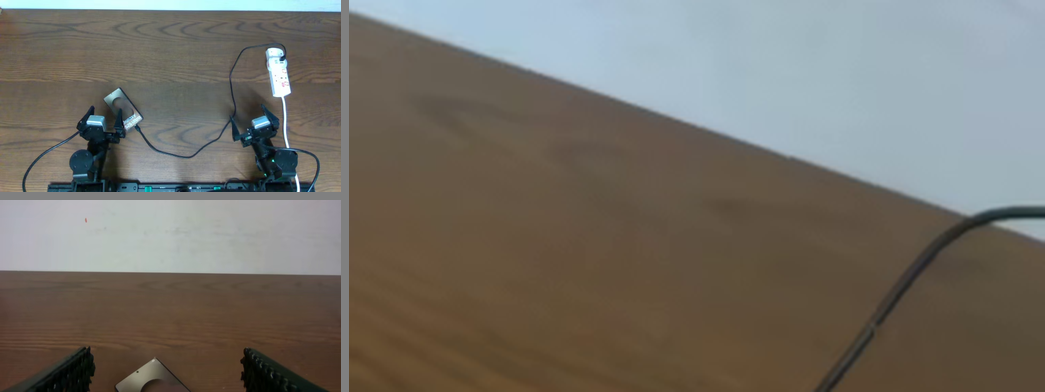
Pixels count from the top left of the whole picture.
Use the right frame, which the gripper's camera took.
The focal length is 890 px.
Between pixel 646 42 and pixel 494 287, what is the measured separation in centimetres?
28.4

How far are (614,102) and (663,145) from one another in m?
0.070

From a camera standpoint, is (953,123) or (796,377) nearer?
(796,377)

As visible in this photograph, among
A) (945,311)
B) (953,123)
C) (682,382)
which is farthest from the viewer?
(953,123)

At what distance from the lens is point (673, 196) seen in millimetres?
515

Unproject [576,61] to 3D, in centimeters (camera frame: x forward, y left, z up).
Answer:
(66.0, 8.8, 9.7)

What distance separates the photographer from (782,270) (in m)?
0.465

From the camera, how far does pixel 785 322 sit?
1.387 ft

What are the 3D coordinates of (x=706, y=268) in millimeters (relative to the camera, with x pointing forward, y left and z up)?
(453, -5, -38)

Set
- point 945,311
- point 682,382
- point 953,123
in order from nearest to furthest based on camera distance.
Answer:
point 682,382, point 945,311, point 953,123

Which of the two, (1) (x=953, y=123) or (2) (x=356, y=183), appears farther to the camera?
(1) (x=953, y=123)

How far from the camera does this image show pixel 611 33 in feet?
2.116

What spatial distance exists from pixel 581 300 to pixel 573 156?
15.0cm

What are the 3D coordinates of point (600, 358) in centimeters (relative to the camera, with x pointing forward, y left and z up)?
(37.3, 4.1, -6.9)

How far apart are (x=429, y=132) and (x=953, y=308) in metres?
0.319

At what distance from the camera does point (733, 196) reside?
530 millimetres

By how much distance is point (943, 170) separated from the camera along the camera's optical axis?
0.611m

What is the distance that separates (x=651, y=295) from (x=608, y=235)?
5.5 centimetres

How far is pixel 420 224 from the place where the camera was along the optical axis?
44.0cm

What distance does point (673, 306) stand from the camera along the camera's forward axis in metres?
0.417

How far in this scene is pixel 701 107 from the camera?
645mm

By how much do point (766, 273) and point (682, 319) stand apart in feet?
0.223
